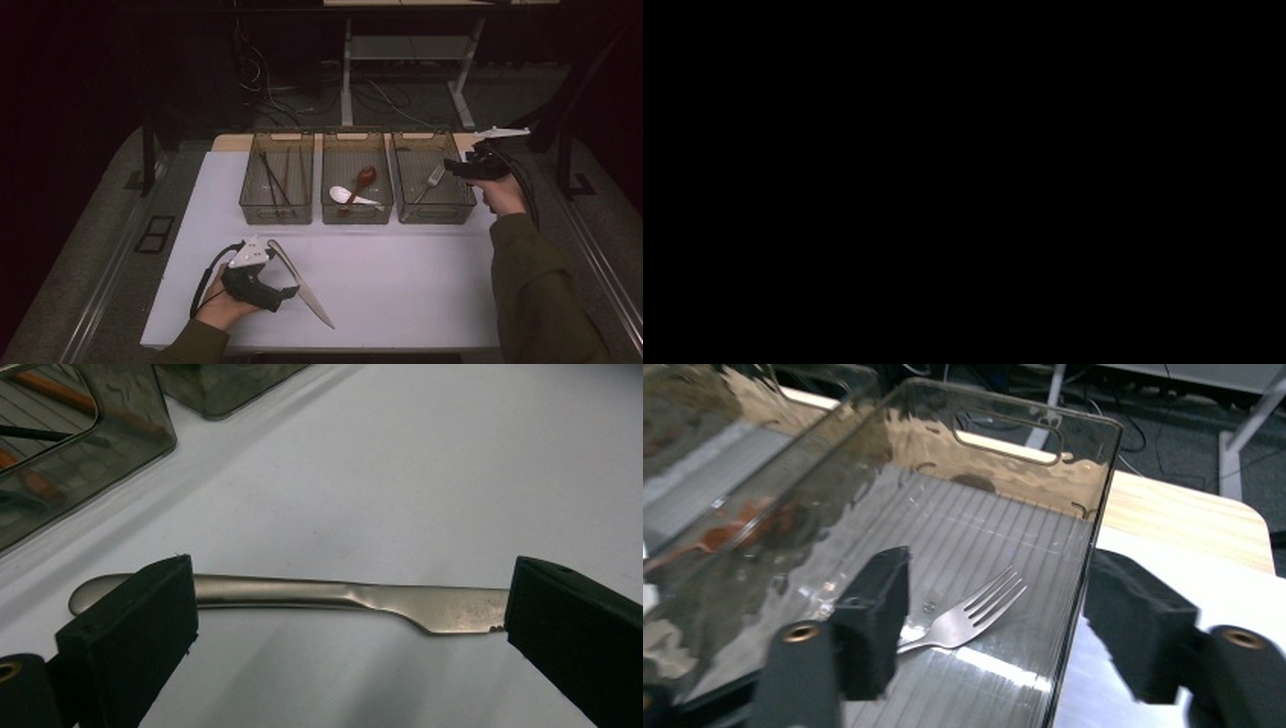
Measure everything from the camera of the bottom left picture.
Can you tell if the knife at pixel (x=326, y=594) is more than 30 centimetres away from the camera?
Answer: No
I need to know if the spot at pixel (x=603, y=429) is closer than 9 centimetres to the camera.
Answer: No
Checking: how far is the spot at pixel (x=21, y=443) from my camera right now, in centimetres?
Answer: 17.0
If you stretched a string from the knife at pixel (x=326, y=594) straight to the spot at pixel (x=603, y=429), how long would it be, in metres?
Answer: 0.243
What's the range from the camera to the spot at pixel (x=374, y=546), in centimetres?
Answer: 15.6
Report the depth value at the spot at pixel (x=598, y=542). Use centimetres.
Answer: 16.9
